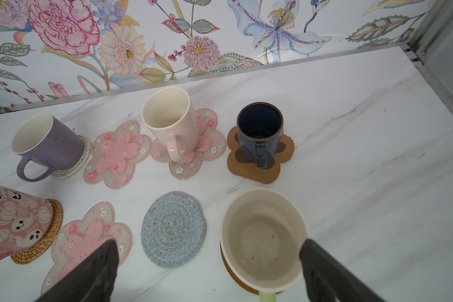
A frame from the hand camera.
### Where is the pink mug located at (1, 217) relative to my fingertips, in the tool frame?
304 millimeters left; 128 millimeters down; 142 millimeters forward

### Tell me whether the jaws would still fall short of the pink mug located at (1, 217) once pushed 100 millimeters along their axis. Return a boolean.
True

